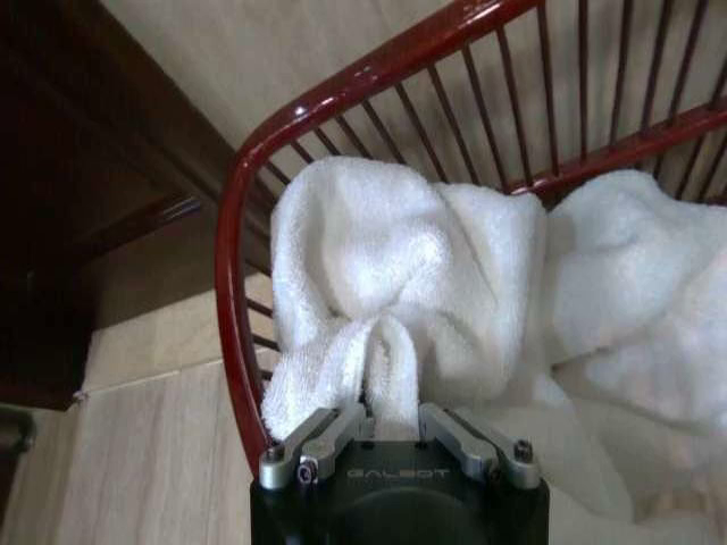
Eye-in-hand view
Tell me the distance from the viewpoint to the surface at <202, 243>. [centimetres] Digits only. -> 61.7
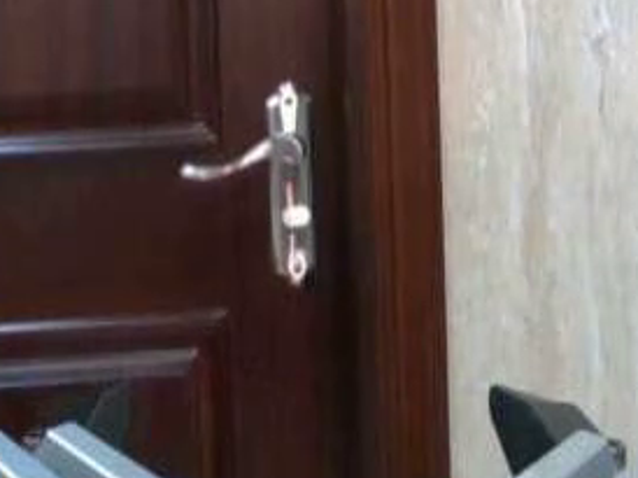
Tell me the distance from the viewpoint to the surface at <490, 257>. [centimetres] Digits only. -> 67.5
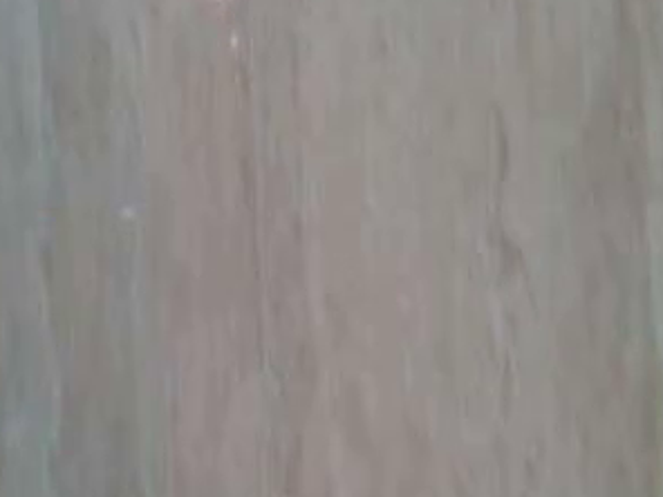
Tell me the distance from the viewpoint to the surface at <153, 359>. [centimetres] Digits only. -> 33.9
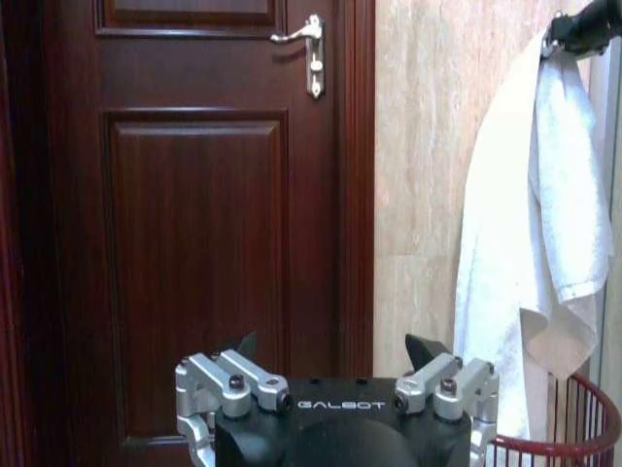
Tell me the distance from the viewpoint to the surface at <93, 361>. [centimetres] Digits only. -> 78.6
